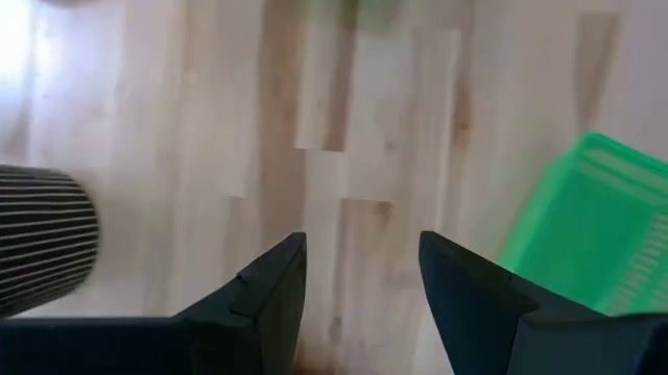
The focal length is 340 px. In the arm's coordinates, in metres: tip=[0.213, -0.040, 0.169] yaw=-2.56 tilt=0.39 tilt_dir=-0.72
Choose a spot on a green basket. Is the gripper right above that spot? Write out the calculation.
Green basket: pixel (586, 248)
Where the gripper would land: (373, 218)
Offset right in the image: about 0.179 m
Offset up in the image: about -0.026 m
Image right, in the arm's axes = (cos(yaw), sin(yaw)) = (cos(-2.56), sin(-2.56)) = (-0.836, -0.549)
Image up, in the arm's axes = (-sin(yaw), cos(yaw)) = (0.549, -0.836)
Move = offset right * image right + offset up * image up = 0.179 * (-0.836, -0.549) + (-0.026) * (0.549, -0.836) = (-0.164, -0.077) m
New position = tip + move = (0.213, -0.040) + (-0.164, -0.077) = (0.049, -0.117) m
Length of the move = sqrt((-0.164)^2 + (-0.077)^2) = 0.181 m
Lined up (within 0.02 m)? 0.181 >= 0.02, so no
